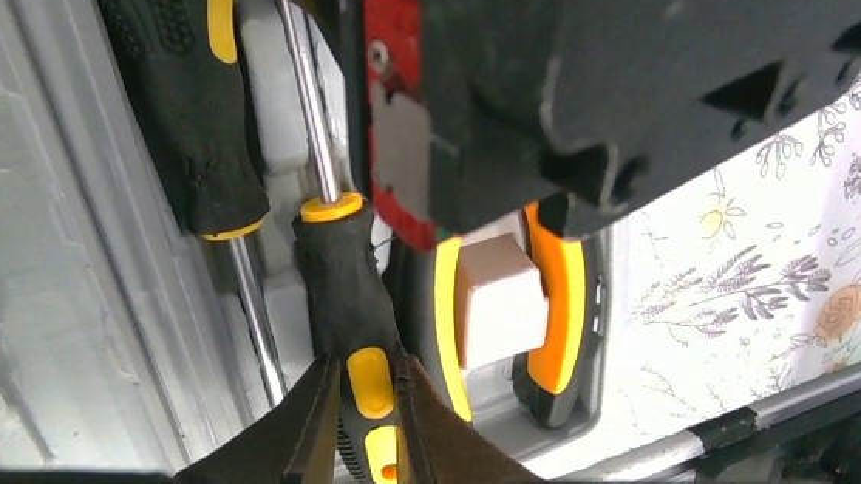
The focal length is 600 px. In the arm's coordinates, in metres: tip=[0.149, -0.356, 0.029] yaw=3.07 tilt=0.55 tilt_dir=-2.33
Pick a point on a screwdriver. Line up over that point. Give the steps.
Screwdriver: at (353, 317)
Going straight down, the gripper lands at: (355, 369)
Offset right in the picture ≈ -0.001 m
Offset up in the picture ≈ 0.016 m
Picture right, in the arm's axes = (cos(yaw), sin(yaw)) = (cos(3.07), sin(3.07)) = (-0.997, 0.072)
Picture up, in the arm's axes = (-sin(yaw), cos(yaw)) = (-0.072, -0.997)
Move = offset right * picture right + offset up * picture up = -0.001 * (-0.997, 0.072) + 0.016 * (-0.072, -0.997) = (0.000, -0.016) m
New position = tip + move = (0.149, -0.356) + (0.000, -0.016) = (0.149, -0.372) m
Distance to move = sqrt(0.000^2 + (-0.016)^2) = 0.016 m
Lined up before the move (within 0.02 m)? 0.016 < 0.02, so yes
